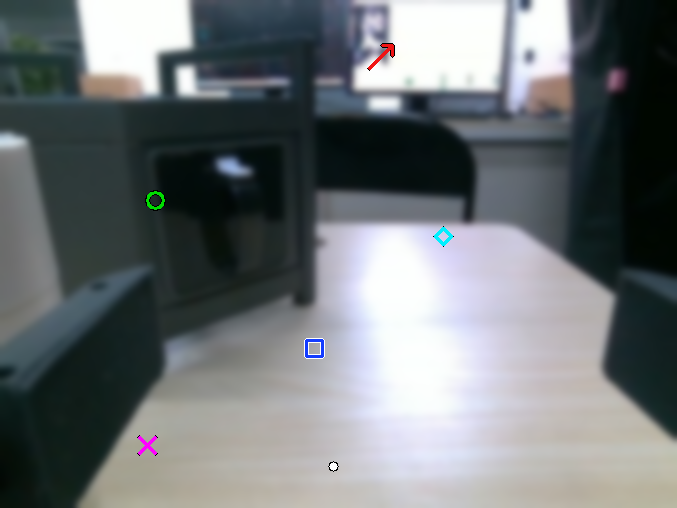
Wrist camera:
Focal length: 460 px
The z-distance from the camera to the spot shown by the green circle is 179 mm.
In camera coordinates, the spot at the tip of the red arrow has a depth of 1753 mm.
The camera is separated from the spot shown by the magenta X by 146 mm.
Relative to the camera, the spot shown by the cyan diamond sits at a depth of 436 mm.
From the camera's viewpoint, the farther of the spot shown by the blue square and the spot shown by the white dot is the spot shown by the blue square.
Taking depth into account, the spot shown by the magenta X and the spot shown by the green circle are 89 mm apart.
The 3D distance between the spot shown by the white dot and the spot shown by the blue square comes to 78 mm.
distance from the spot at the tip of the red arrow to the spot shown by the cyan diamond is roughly 1534 mm
